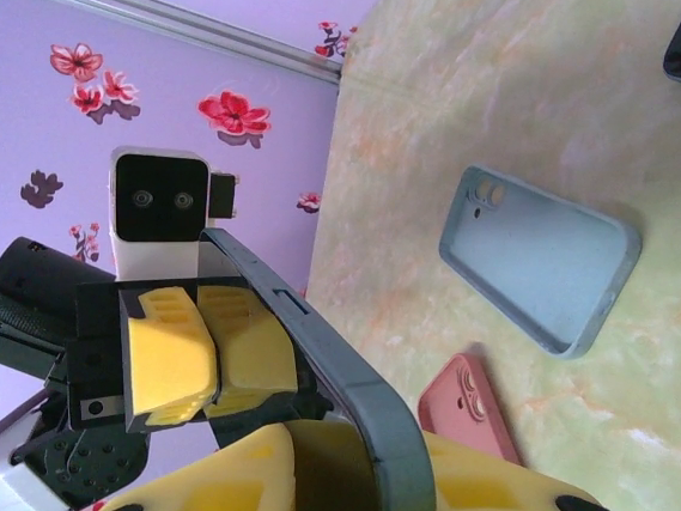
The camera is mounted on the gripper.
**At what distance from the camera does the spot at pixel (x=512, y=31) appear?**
Approximately 0.332 m.

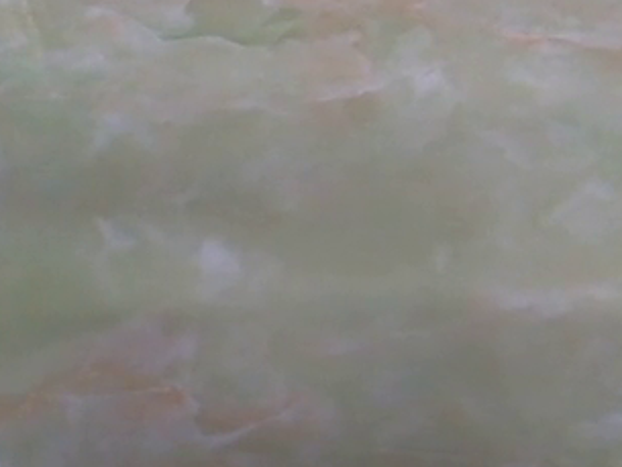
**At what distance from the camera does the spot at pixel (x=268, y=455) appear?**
Approximately 0.177 m.

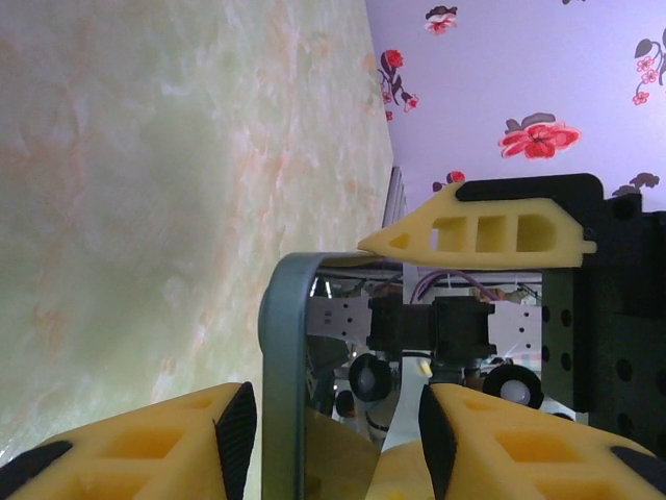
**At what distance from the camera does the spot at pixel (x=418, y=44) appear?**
Approximately 0.592 m.

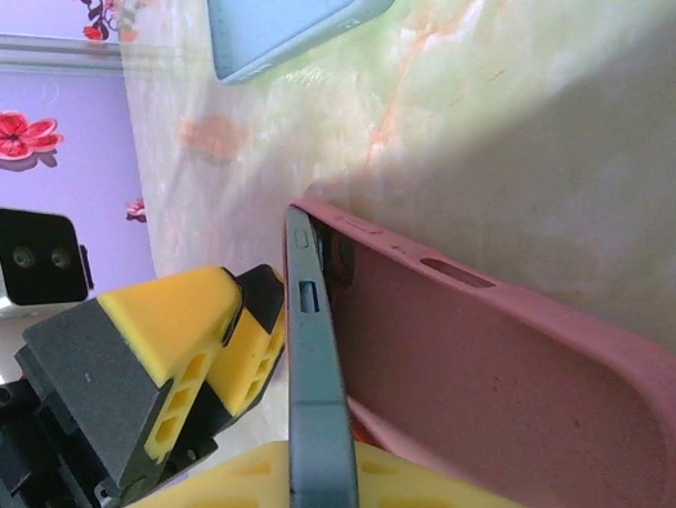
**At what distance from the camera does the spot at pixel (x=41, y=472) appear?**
Approximately 0.152 m.

